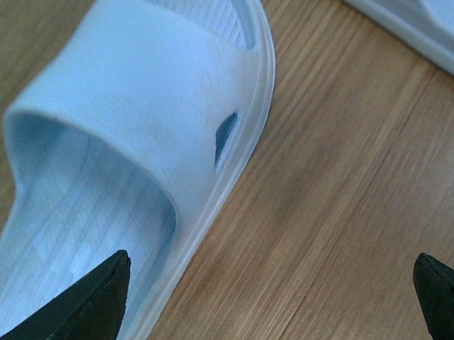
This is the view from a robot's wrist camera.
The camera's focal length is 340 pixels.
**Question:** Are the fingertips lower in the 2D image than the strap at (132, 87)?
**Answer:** yes

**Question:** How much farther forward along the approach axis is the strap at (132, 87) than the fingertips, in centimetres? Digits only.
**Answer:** 5.2

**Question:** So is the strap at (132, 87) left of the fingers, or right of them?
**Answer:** left

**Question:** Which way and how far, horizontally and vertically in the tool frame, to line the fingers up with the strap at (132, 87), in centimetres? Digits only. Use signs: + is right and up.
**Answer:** -4.9, 3.8

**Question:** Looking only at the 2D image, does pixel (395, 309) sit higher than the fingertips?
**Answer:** no

